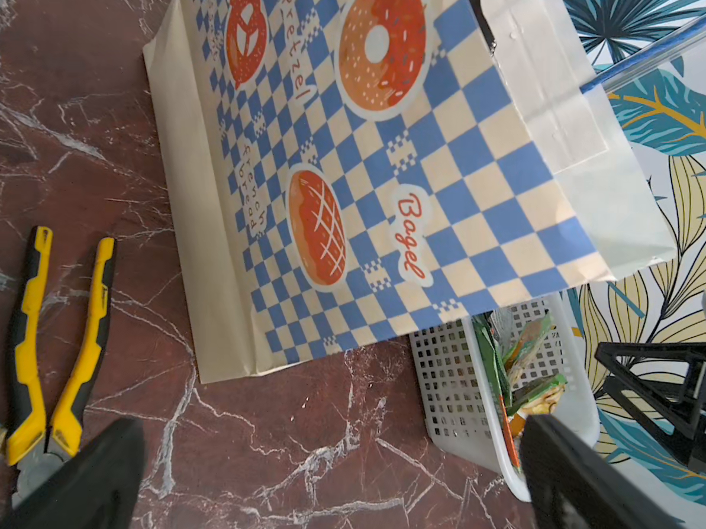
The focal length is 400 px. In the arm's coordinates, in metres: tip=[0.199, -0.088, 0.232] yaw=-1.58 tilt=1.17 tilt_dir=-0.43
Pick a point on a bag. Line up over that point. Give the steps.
Bag: pixel (374, 204)
Where the gripper would land: (72, 445)
Offset right in the image ≈ 0.031 m
Offset up in the image ≈ 0.075 m
Image right, in the arm's axes = (cos(yaw), sin(yaw)) = (cos(-1.58), sin(-1.58)) = (-0.009, -1.000)
Image up, in the arm's axes = (-sin(yaw), cos(yaw)) = (1.000, -0.009)
Move = offset right × image right + offset up × image up = 0.031 × (-0.009, -1.000) + 0.075 × (1.000, -0.009) = (0.075, -0.032) m
New position = tip + move = (0.199, -0.088) + (0.075, -0.032) = (0.274, -0.120) m
Distance to move = √(0.075² + (-0.032)²) = 0.082 m
Lined up to begin with (within 0.02 m)? 0.082 ≥ 0.02, so no
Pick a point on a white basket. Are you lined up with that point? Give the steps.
White basket: pixel (465, 431)
Where the gripper would land: (72, 445)
Offset right in the image ≈ 0.324 m
Offset up in the image ≈ 0.013 m
Image right, in the arm's axes = (cos(yaw), sin(yaw)) = (cos(-1.58), sin(-1.58)) = (-0.009, -1.000)
Image up, in the arm's axes = (-sin(yaw), cos(yaw)) = (1.000, -0.009)
Move = offset right × image right + offset up × image up = 0.324 × (-0.009, -1.000) + 0.013 × (1.000, -0.009) = (0.010, -0.324) m
New position = tip + move = (0.199, -0.088) + (0.010, -0.324) = (0.209, -0.412) m
Distance to move = √(0.010² + (-0.324)²) = 0.324 m
Lined up (within 0.02 m)? 0.324 ≥ 0.02, so no
